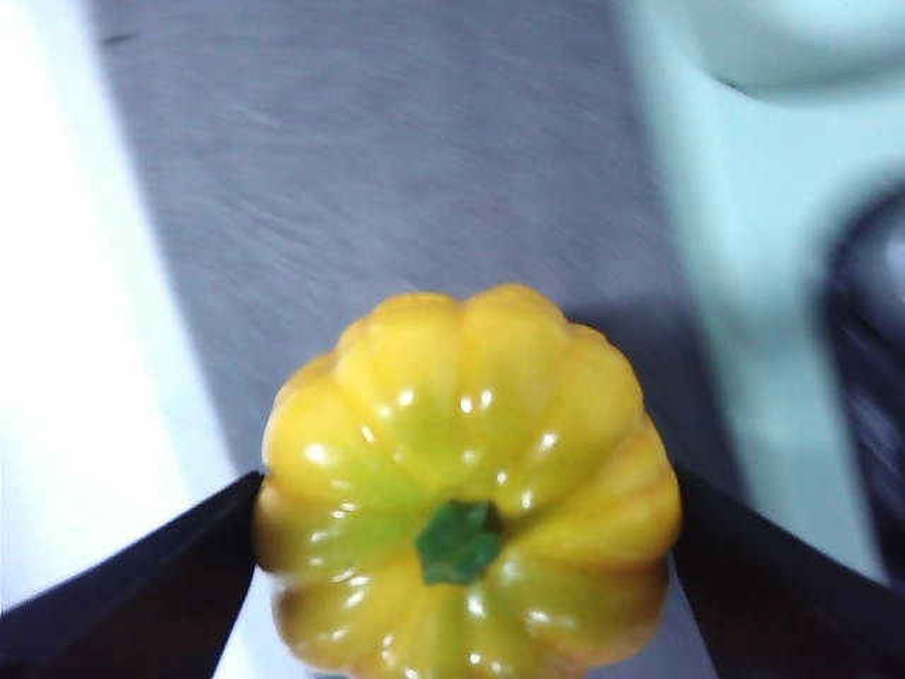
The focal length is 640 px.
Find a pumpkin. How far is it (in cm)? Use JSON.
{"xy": [468, 483], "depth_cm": 9.2}
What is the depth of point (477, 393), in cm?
9.2
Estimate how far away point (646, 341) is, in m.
0.203
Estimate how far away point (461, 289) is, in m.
0.201
